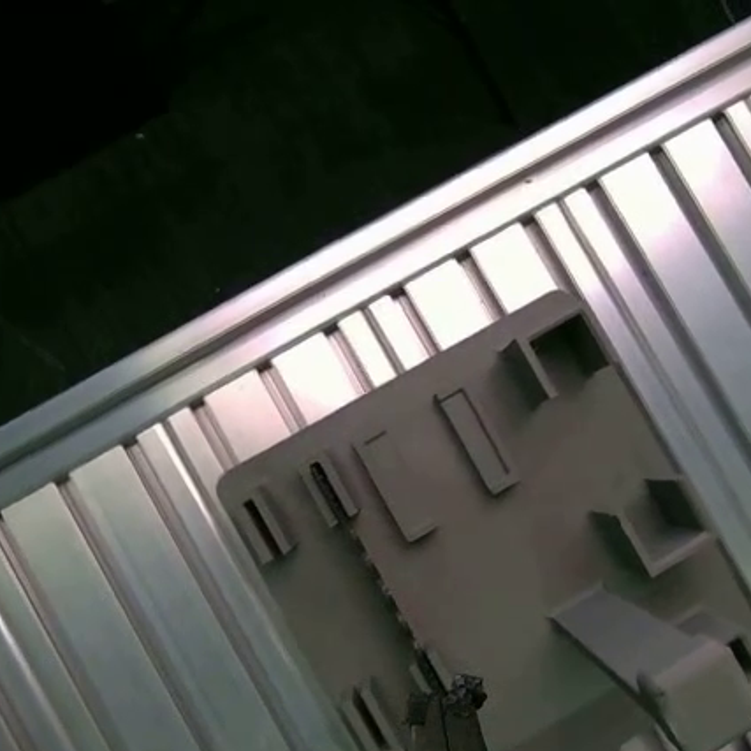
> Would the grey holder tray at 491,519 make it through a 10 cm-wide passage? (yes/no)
No.
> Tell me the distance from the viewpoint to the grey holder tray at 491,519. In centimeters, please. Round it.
Maybe 35 cm.
